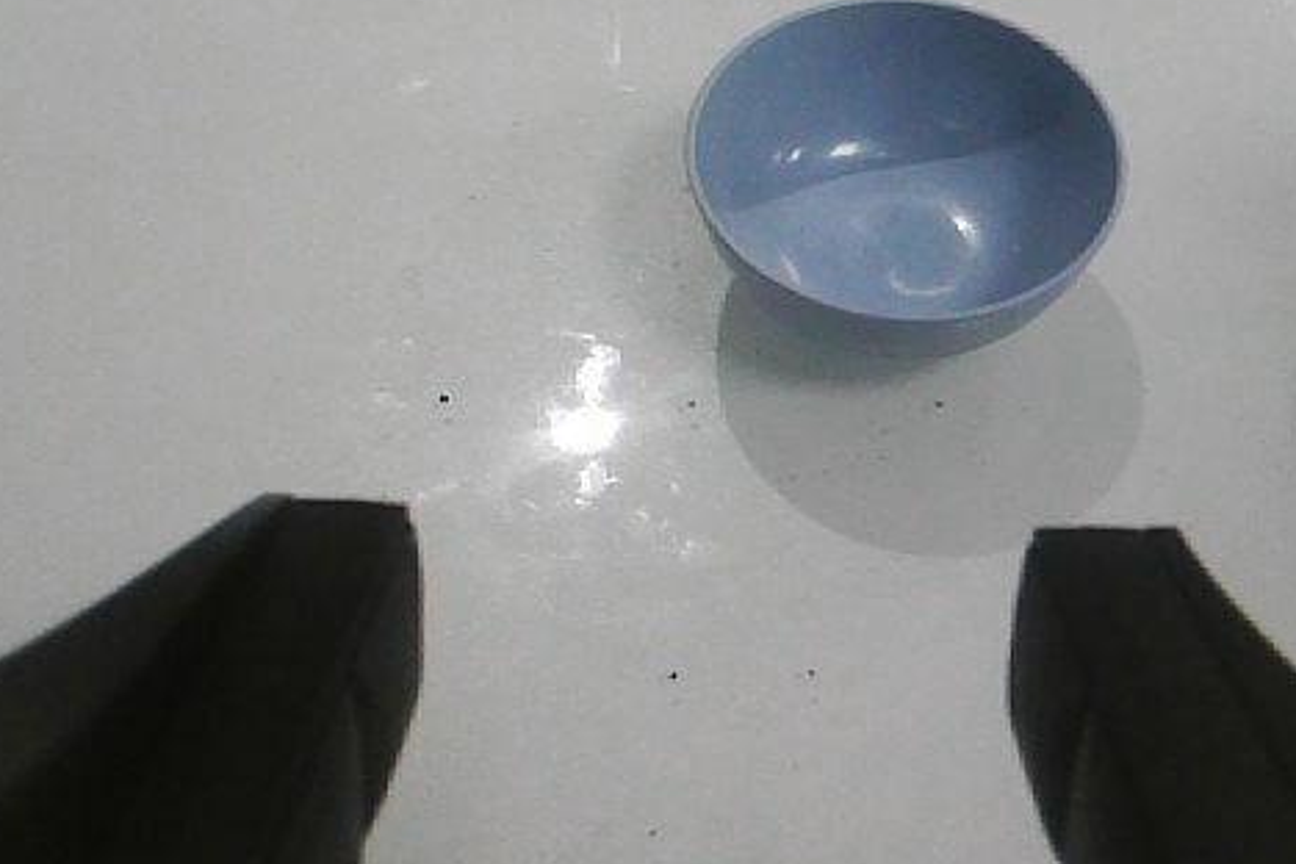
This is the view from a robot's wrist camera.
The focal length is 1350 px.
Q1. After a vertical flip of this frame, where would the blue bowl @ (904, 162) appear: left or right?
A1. Right

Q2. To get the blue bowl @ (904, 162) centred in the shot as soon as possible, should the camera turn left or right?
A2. Right

